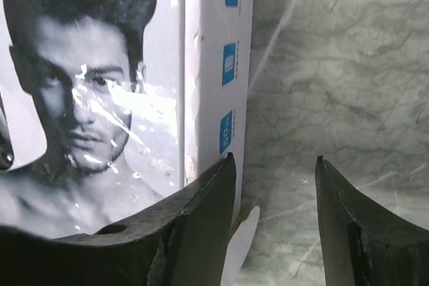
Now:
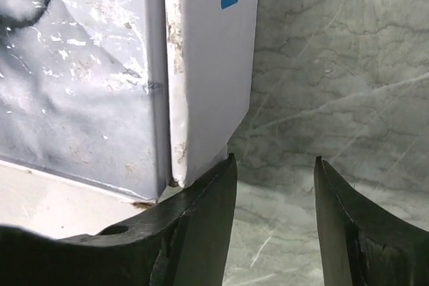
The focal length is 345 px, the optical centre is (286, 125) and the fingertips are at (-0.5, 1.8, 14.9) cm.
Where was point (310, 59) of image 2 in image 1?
[288, 172]
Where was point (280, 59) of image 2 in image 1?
[265, 172]
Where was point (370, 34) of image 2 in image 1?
[331, 154]
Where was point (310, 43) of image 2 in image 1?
[287, 160]
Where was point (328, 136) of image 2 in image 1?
[306, 229]
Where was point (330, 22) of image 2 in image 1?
[301, 146]
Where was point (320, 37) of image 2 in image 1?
[294, 156]
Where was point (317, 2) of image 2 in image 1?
[290, 132]
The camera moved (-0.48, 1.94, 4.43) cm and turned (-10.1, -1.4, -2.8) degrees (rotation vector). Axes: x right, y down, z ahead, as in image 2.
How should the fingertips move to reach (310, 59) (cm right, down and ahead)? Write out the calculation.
In image 1: (288, 172)
Lens distortion: small
Without the rotation = (288, 172) rotated by (10.1, 1.4, 2.8) degrees = (296, 111)
Disparity in y = 111 − 59 = 52 px
Pixels from centre = 111 − 125 = -14 px
Depth = (focal length × move down − pixels from centre × move ahead) / disparity = (345 × 1.94 − (-14) × 4.43) / 52 = (669.3 − (-62.02)) / 52 = 731.32 / 52 = 14.1 cm
Right of the camera = (x − centre x) × depth / focal length = (310 − 286) × 14.1 / 345 = 1.0 cm
Down from the camera = (y − centre y) × depth / focal length = (59 − 125) × 14.1 / 345 = -2.7 cm
From the fingertips = (right, down, depth) − fingertips = (1.0, -2.7, 14.1) − (-0.5, 1.8, 14.9) = (1.5, -4.5, -0.8) cm
If I closed now, would that point be between the fingertips? no
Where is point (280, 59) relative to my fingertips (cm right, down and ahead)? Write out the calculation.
In image 1: (265, 172)
Lens distortion: small
Without the rotation = (265, 172) rotated by (10.1, 1.4, 2.8) degrees = (273, 110)
Disparity in y = 110 − 59 = 51 px
Pixels from centre = 110 − 125 = -15 px
Depth = (focal length × move down − pixels from centre × move ahead) / disparity = (345 × 1.94 − (-15) × 4.43) / 51 = (669.3 − (-66.45)) / 51 = 735.75 / 51 = 14.4 cm
Right of the camera = (x − centre x) × depth / focal length = (280 − 286) × 14.4 / 345 = -0.3 cm
Down from the camera = (y − centre y) × depth / focal length = (59 − 125) × 14.4 / 345 = -2.8 cm
From the fingertips = (right, down, depth) − fingertips = (-0.3, -2.8, 14.4) − (-0.5, 1.8, 14.9) = (0.2, -4.6, -0.5) cm
If I closed now, would that point be between the fingertips? no
